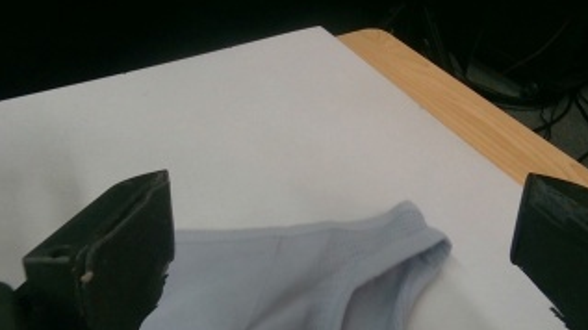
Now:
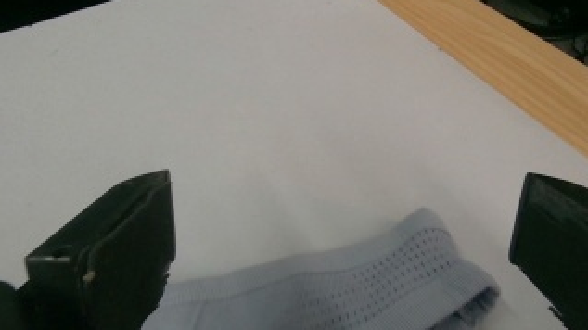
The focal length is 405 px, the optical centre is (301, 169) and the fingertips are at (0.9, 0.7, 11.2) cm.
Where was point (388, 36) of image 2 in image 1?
[385, 97]
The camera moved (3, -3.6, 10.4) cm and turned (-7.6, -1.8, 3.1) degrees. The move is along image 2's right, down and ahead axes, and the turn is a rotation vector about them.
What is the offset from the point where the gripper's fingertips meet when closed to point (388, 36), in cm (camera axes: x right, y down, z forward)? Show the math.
In image 1: (385, 97)
Lens distortion: small
Corrected for the turn = (385, 97) rotated by (7.6, 1.8, -3.1) degrees = (396, 34)
Parallax in x = 396 - 388 = 8 px, too small to triangulate
Estimated depth ≈ 29.8 cm
Right of the camera = (x - centre x) * depth / focal length = (388 - 301) * 29.8 / 405 = 6.4 cm
Down from the camera = (y - centre y) * depth / focal length = (36 - 169) * 29.8 / 405 = -9.8 cm
Offset = (right, down, depth) - fingertips = (6.4, -9.8, 29.8) - (0.9, 0.7, 11.2) = (5.5, -10.5, 18.6) cm
Between the fingers? no
